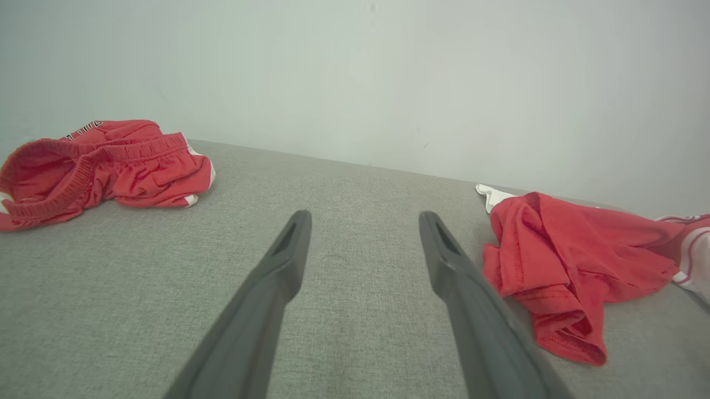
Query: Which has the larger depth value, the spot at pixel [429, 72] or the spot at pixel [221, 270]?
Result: The spot at pixel [429, 72]
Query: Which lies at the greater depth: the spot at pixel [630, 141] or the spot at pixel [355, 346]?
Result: The spot at pixel [630, 141]
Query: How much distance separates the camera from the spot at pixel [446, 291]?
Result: Around 8.2 centimetres
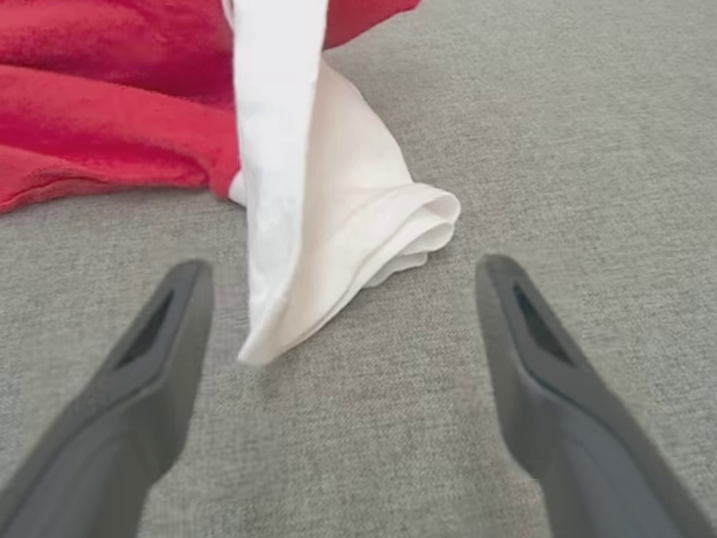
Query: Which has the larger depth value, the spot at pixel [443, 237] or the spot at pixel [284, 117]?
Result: The spot at pixel [443, 237]
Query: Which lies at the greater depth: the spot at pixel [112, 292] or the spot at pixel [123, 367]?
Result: The spot at pixel [112, 292]
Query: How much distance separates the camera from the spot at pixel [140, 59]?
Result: Around 23.8 centimetres
